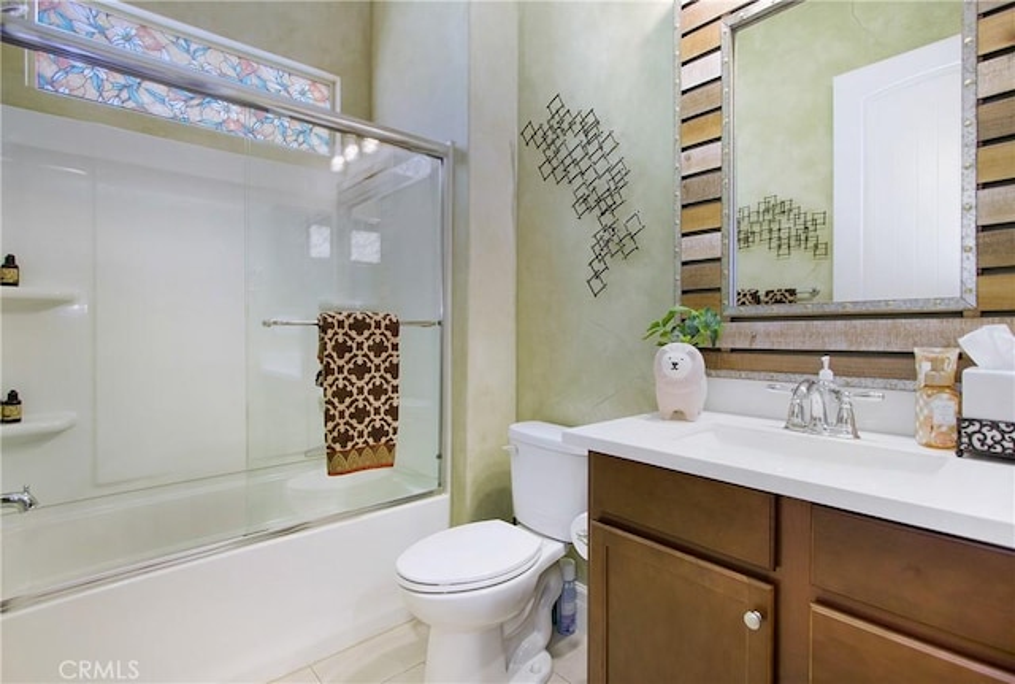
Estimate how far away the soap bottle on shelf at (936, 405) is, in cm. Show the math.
Endpoints: (936, 348), (937, 449)
Real size ≈ 20.7 cm
Size in pixels = √((937 − 936)² + (449 − 348)²) = 101 px
Focal length ≈ 490 px
Distance = focal length × real size / size in pixels = 490 × 20.7 / 101 = 100.4 cm
